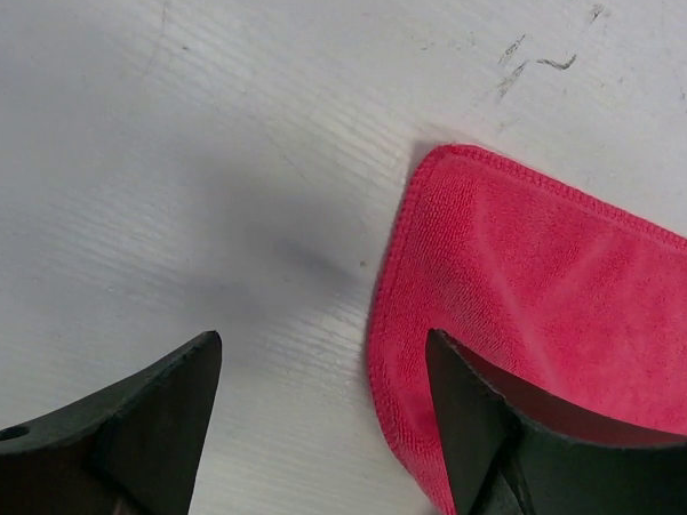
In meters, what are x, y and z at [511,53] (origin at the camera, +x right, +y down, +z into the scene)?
(0.064, -0.078, 0.168)

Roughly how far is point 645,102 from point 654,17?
31 millimetres

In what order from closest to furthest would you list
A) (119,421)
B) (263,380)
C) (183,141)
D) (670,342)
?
(119,421) → (183,141) → (263,380) → (670,342)

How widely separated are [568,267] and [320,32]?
142 millimetres

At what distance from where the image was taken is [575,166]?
0.185 metres

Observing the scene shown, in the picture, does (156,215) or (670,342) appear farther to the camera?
(670,342)

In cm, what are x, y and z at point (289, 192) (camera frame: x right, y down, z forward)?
(-2.0, -2.4, 16.8)

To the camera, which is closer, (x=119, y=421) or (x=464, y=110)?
(x=119, y=421)

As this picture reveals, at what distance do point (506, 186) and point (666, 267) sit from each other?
95mm

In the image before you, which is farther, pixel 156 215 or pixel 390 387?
pixel 390 387

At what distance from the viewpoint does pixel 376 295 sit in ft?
0.607

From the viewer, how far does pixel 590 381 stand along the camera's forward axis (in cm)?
21.4

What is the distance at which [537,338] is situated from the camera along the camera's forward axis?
20.3 centimetres

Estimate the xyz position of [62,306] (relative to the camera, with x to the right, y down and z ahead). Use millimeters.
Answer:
(-105, 18, 165)

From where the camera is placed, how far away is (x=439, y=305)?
0.623 feet

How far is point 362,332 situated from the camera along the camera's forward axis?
0.618 feet

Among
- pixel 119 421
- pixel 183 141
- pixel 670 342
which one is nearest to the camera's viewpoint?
pixel 119 421

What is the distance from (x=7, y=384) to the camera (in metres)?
0.169

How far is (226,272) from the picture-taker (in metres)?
0.172

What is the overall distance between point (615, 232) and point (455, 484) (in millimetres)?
141

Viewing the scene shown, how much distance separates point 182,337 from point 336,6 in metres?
0.135

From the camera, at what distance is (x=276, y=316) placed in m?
0.180

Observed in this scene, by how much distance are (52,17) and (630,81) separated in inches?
8.37
